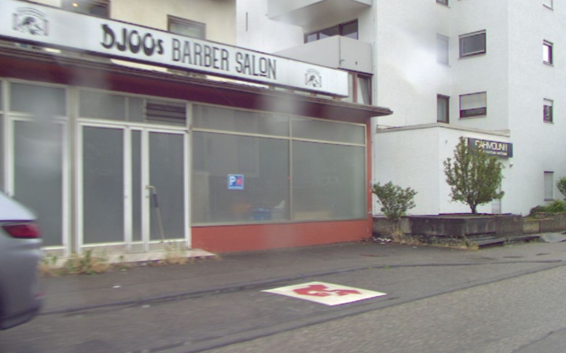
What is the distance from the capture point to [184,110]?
11.1 m

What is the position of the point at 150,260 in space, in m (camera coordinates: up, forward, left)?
(-1.37, 9.50, 2.24)

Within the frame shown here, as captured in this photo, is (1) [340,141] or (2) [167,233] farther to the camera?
(1) [340,141]

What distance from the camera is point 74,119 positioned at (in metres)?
9.36

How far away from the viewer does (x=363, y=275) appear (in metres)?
9.49

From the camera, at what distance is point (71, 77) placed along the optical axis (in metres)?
9.38

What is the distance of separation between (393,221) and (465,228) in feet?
6.18

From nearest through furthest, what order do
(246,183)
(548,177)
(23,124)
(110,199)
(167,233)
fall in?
(23,124), (110,199), (167,233), (246,183), (548,177)

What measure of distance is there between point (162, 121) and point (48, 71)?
7.89 feet

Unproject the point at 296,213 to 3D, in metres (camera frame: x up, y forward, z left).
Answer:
(-0.83, 13.60, -0.28)

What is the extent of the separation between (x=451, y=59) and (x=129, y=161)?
2214 centimetres

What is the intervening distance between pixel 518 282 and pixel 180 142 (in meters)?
6.15

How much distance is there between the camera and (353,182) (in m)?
15.3

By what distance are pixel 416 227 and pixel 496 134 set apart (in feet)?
41.7

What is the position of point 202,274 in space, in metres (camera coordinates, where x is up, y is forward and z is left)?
(-1.44, 8.67, 1.23)

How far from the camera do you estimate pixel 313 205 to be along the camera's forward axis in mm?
13879

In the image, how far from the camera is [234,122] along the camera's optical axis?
39.7 ft

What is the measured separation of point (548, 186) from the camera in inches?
1179

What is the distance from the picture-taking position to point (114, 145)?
9932 millimetres

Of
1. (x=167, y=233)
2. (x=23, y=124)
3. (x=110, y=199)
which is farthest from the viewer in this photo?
(x=167, y=233)

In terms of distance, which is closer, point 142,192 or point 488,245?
point 142,192

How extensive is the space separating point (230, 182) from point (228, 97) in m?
1.71

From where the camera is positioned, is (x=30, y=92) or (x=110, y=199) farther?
(x=110, y=199)
